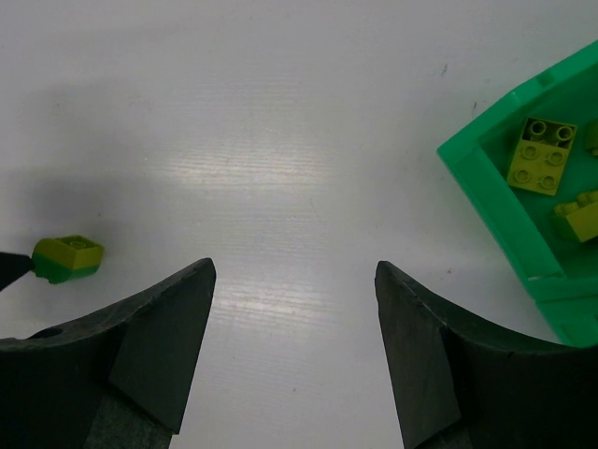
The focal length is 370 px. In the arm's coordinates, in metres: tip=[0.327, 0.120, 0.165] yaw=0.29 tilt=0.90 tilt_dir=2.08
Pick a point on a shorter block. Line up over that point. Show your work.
Shorter block: at (63, 259)
Going straight down, the gripper lands at: (351, 245)
Error right in the image ≈ -0.254 m
Error up in the image ≈ -0.015 m
Image right, in the arm's axes = (cos(yaw), sin(yaw)) = (cos(0.29), sin(0.29)) = (0.958, 0.286)
Image up, in the arm's axes = (-sin(yaw), cos(yaw)) = (-0.286, 0.958)
Move = error right × image right + error up × image up = -0.254 × (0.958, 0.286) + (-0.015) × (-0.286, 0.958) = (-0.239, -0.087) m
New position = tip + move = (0.327, 0.120) + (-0.239, -0.087) = (0.088, 0.033) m
Distance to move = √((-0.239)² + (-0.087)²) = 0.254 m
Lined up to begin with (within 0.02 m)? 0.254 ≥ 0.02, so no
